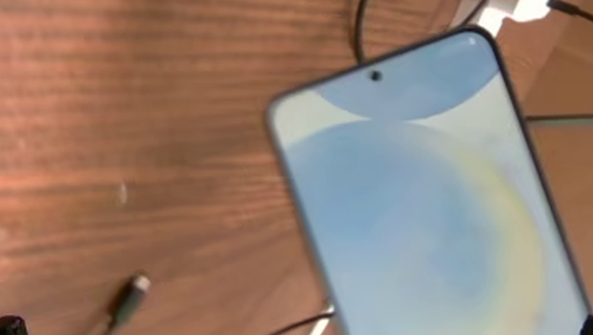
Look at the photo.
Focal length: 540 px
Is the separation between the point at [127, 61] and the camera under 17 cm? Answer: Nope.
Depth reading at the point at [486, 259]? Answer: Its depth is about 16 cm.
The point at [460, 198] is how far from the camera? Answer: 16 cm.
Depth check: which is nearer the camera, the point at [68, 18] or the point at [119, 279]? Answer: It looks like the point at [68, 18] is nearer.
What distance separates the point at [282, 317] from the camera? Answer: I'd estimate 52 cm.
